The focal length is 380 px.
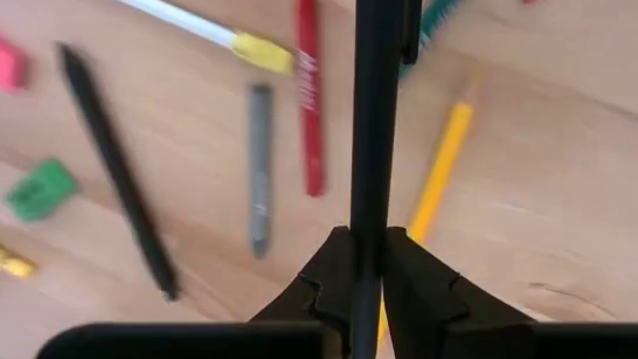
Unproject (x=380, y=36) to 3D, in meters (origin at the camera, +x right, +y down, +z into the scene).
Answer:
(0.013, -0.029, 0.076)

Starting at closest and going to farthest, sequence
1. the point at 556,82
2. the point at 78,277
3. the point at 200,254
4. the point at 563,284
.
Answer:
the point at 556,82
the point at 563,284
the point at 200,254
the point at 78,277

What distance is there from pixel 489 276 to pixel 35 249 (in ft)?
0.900

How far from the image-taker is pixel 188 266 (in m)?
0.218

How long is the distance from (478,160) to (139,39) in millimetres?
158

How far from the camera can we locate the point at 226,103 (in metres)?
0.174

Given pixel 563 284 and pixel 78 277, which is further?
pixel 78 277

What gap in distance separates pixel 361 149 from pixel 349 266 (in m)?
0.027

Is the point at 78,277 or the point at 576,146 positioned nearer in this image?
the point at 576,146

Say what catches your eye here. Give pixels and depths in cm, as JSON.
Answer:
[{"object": "short red crayon", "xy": [309, 85], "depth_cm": 15.7}, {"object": "short grey crayon", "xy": [262, 167], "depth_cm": 17.9}, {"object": "orange-yellow pencil", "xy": [439, 175], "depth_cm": 15.3}]

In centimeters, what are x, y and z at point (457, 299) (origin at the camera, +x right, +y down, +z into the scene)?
(2.4, 2.1, 6.4)

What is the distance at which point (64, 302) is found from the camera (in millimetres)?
264

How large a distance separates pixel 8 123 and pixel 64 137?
3.8 cm

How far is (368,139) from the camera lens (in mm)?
86

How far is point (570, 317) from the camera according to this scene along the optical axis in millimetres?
163

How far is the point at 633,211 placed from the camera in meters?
0.140

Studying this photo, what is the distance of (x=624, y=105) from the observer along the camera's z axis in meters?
0.129

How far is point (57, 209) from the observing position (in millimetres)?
232
